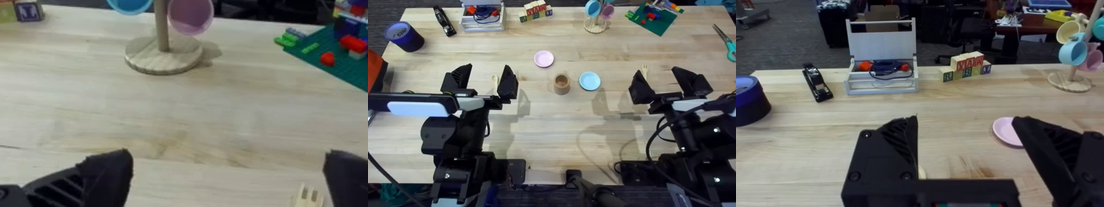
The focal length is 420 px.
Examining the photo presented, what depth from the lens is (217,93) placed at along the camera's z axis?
490 millimetres

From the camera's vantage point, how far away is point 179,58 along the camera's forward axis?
1.766ft

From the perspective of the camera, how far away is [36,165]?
403 mm

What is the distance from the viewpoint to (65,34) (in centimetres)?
60.8

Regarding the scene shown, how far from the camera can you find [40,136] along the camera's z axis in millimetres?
437

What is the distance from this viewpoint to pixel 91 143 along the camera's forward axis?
42.6 cm

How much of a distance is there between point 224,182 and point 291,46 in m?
0.263

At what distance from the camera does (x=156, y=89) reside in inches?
19.63

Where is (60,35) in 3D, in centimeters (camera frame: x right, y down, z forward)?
(-16.6, -9.2, 60.5)

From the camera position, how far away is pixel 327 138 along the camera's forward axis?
16.66 inches

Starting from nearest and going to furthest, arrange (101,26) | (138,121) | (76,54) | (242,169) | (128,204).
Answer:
1. (128,204)
2. (242,169)
3. (138,121)
4. (76,54)
5. (101,26)

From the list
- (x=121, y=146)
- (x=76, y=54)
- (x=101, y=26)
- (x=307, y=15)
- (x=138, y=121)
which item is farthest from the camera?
(x=307, y=15)

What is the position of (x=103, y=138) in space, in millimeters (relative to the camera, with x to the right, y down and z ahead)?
(-79, 36, 431)

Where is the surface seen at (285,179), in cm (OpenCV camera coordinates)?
(9.2, 7.0, 37.9)

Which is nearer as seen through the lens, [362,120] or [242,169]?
[242,169]

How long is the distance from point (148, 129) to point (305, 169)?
164 mm

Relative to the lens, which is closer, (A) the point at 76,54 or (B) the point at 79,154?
(B) the point at 79,154

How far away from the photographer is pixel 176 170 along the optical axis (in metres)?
0.393

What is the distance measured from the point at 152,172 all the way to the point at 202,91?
13.7 cm

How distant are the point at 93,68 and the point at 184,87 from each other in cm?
11.9

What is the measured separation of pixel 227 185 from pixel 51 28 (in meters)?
0.375

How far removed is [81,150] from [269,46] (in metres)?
0.291

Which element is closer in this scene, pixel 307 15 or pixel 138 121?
pixel 138 121
